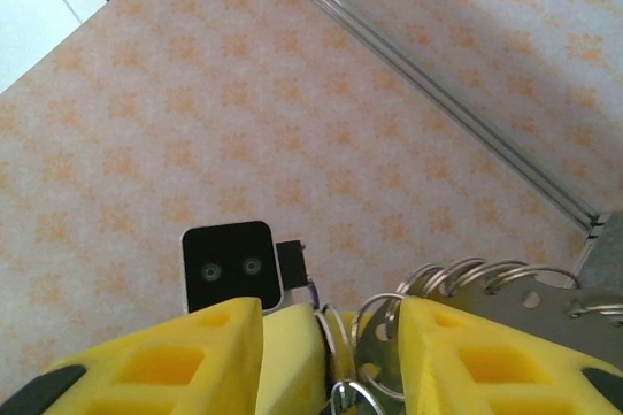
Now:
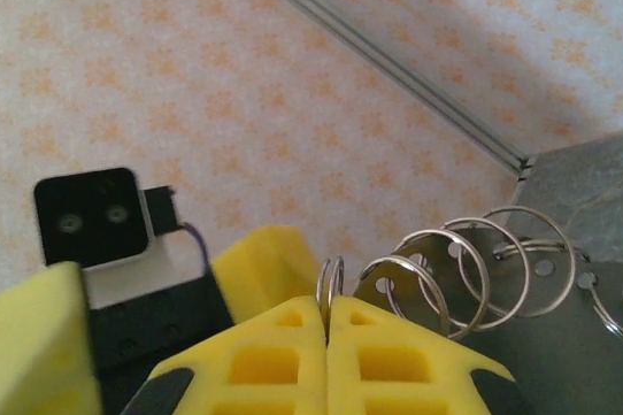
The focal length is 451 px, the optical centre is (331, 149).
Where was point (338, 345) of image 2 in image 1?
on the gripper
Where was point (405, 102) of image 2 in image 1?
[470, 148]
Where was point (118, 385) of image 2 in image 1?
moved
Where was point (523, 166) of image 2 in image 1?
[593, 223]
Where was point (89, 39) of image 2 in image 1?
[172, 69]
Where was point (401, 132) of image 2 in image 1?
[465, 178]
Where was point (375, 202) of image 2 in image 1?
[434, 248]
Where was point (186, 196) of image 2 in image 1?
hidden
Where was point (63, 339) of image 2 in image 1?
moved
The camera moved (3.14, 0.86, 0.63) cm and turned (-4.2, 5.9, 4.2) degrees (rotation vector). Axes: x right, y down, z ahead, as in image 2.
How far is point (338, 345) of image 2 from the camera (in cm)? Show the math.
Same point in image 1: it moves with the camera, so can't triangulate
Depth by eye ~ 7.0 cm
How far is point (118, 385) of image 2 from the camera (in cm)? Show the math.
Same point in image 1: it moved, so can't triangulate
Depth by eye ~ 15.4 cm
